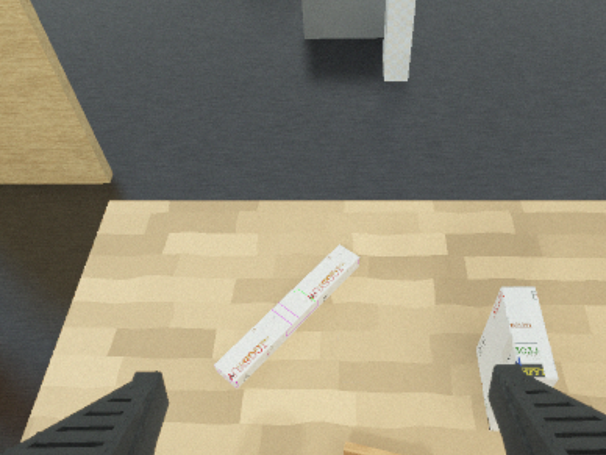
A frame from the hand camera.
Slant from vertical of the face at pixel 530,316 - 90°
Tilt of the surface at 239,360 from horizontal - 0°
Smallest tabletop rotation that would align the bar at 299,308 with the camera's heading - 47°
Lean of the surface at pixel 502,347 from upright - 0°
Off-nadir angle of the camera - 40°
